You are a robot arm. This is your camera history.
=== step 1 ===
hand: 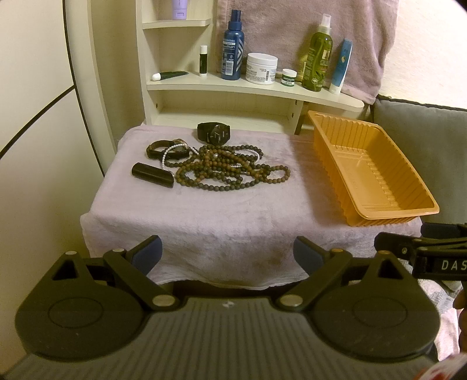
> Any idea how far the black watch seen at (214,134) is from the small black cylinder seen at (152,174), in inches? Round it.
5
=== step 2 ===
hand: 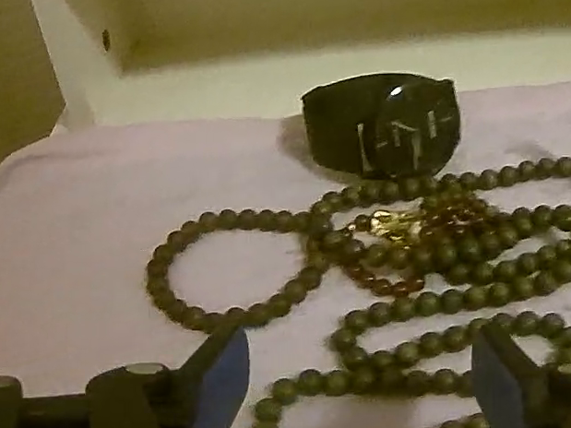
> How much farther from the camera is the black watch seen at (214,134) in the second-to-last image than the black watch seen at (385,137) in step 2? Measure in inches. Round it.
5
